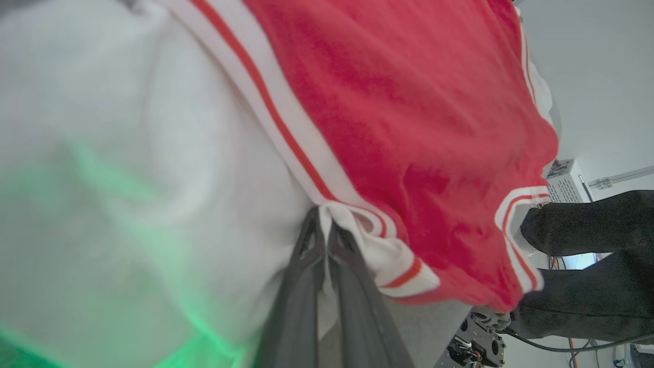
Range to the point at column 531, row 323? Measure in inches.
The point at column 531, row 323 sits about 24.4 inches away.
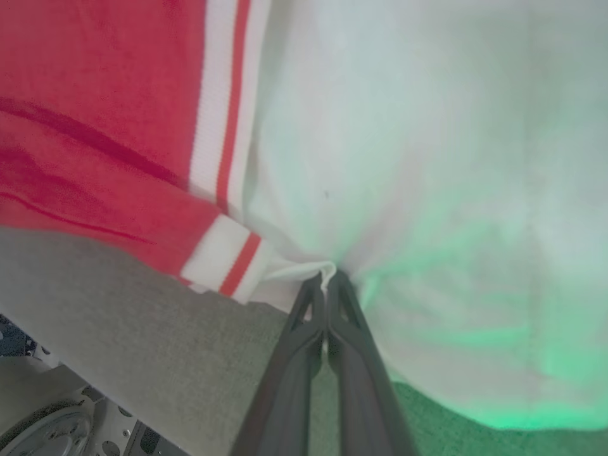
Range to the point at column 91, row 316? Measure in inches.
The point at column 91, row 316 sits about 4.7 inches away.
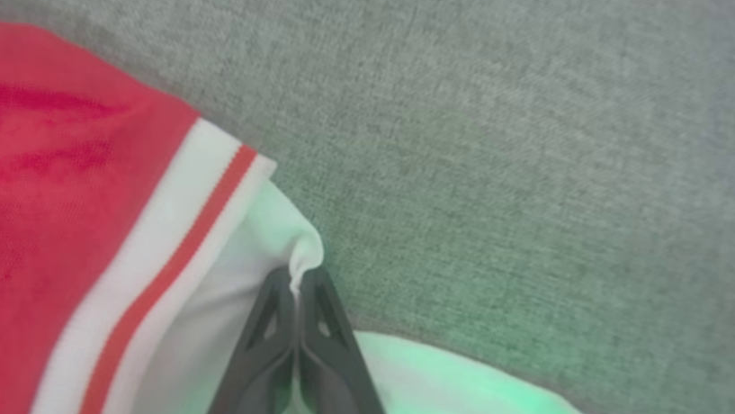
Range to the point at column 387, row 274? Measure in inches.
The point at column 387, row 274 sits about 4.4 inches away.
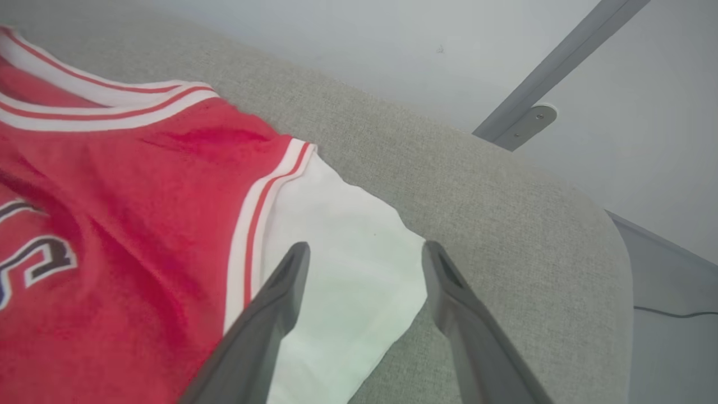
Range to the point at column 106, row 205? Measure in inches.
The point at column 106, row 205 sits about 6.7 inches away.
